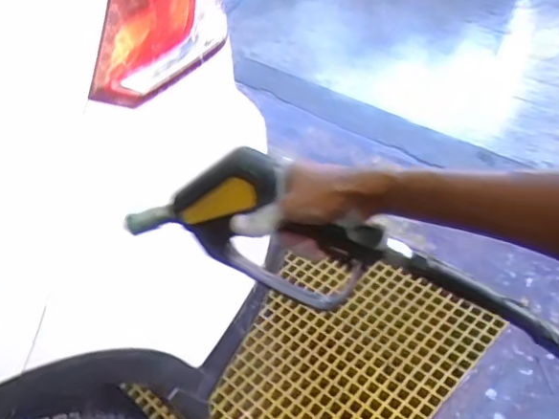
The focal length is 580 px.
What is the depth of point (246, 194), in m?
0.530
